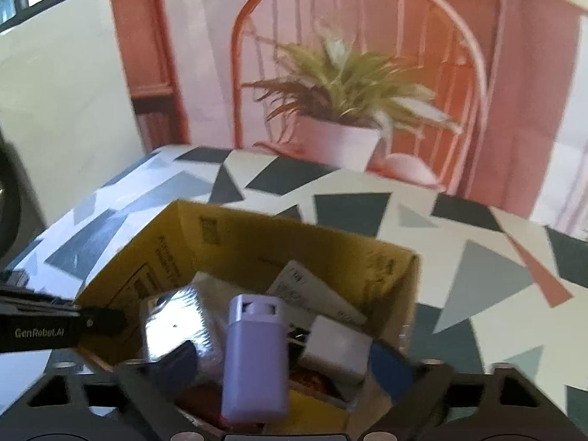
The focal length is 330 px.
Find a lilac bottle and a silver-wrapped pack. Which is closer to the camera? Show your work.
Lilac bottle: pixel (256, 355), depth ≈ 20.5 cm
Silver-wrapped pack: pixel (181, 324), depth ≈ 23.1 cm
Depths: 20.5 < 23.1
Closer to the camera: lilac bottle
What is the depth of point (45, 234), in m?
0.454
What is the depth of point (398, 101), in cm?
40.8
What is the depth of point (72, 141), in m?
1.103
